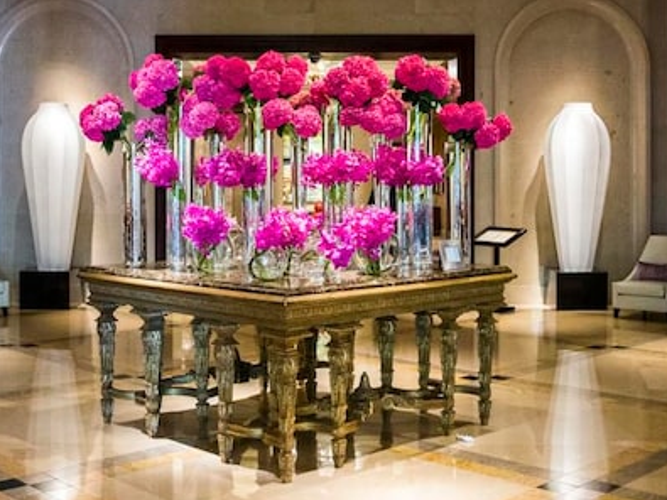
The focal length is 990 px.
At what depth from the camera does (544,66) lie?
34.5 ft

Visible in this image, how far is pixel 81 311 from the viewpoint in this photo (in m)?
10.0

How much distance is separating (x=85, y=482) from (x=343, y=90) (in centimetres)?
205

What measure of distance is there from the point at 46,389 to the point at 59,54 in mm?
5456

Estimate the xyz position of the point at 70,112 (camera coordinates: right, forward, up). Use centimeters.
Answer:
(-280, 1039, 146)

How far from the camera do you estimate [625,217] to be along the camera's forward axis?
10.6 meters

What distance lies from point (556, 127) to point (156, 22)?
14.3ft

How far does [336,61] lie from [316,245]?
24.3ft

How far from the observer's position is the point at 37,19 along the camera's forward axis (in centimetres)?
1048

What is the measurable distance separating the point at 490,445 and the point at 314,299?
1.31 metres

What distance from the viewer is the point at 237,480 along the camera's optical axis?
4.20 m

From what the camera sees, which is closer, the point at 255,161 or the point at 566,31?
the point at 255,161

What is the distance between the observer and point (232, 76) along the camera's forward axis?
448 cm

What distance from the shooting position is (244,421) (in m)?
5.19

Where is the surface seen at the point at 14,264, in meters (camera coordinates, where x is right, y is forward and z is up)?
(-3.43, 10.62, -0.15)

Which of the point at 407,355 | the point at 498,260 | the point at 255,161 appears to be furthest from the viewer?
the point at 498,260

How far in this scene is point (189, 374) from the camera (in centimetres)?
526

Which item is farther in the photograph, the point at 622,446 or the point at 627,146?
the point at 627,146

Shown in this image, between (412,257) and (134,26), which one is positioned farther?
(134,26)

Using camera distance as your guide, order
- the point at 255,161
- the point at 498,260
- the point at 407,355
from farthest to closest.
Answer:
1. the point at 498,260
2. the point at 407,355
3. the point at 255,161

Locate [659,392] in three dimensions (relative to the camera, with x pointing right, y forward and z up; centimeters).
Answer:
(197, 608, -85)

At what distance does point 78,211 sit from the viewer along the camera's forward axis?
10.6m

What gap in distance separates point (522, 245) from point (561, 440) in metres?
5.86
